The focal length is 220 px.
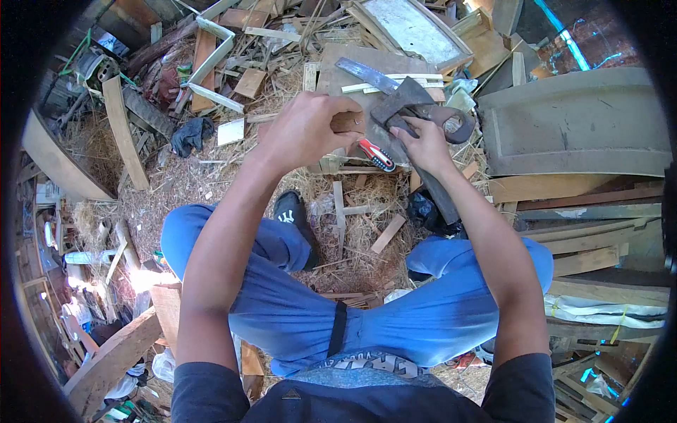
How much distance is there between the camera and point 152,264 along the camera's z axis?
0.707 meters

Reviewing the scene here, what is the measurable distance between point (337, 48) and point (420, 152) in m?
0.329

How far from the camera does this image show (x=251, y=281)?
13.39 inches

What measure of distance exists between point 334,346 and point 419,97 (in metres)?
0.532

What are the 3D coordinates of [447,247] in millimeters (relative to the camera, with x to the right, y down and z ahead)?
(266, 80, 525)

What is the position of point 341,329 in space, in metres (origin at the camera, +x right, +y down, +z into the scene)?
(-0.011, 0.223, 0.391)

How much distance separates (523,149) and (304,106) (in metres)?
0.772

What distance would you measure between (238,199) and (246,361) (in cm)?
87.6

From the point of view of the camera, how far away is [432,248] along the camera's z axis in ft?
1.927

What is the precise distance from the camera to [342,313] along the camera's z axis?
1.374 ft

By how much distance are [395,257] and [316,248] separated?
0.278 m

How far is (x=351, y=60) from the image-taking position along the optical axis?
403 millimetres

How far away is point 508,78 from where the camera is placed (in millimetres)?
545

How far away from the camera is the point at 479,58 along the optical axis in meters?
0.591

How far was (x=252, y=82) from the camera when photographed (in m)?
0.653

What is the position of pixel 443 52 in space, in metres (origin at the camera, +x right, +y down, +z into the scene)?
(0.283, -0.484, 0.452)

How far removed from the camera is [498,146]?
66.5cm

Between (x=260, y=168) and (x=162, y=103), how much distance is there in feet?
3.506
